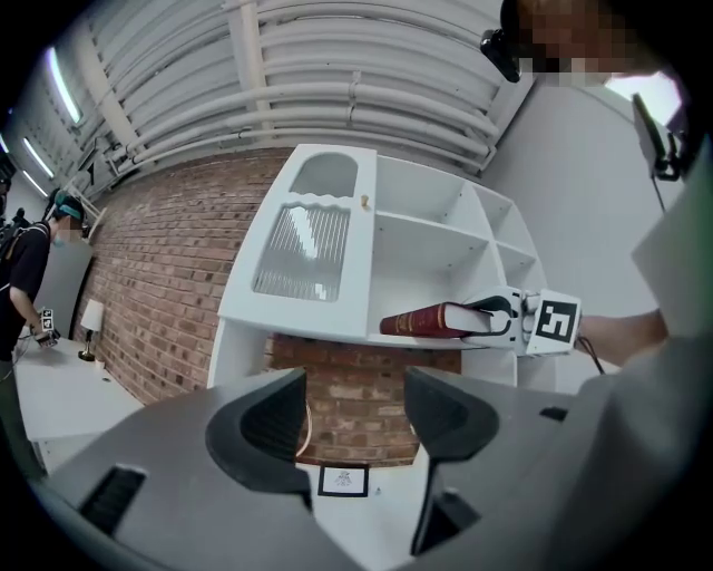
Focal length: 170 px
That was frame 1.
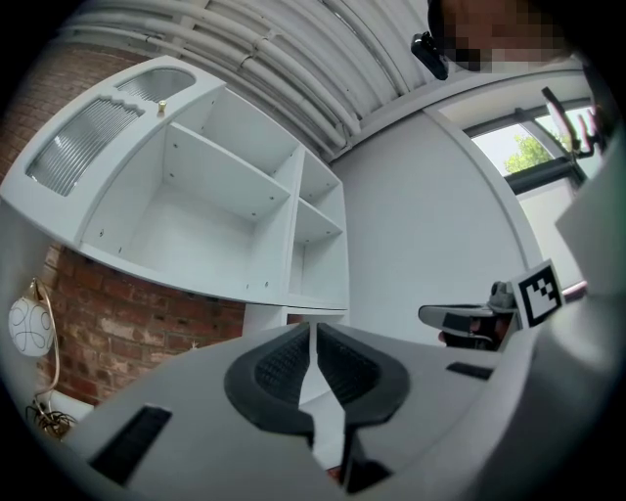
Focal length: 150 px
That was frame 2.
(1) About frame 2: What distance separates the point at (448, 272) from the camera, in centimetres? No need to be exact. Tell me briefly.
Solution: Maybe 57 centimeters.
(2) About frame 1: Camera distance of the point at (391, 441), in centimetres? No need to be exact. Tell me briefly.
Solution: Approximately 48 centimeters.
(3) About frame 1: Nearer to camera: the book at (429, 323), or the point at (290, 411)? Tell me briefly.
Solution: The point at (290, 411) is closer to the camera.
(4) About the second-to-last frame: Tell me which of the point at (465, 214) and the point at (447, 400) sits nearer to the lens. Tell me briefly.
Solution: That's the point at (447, 400).
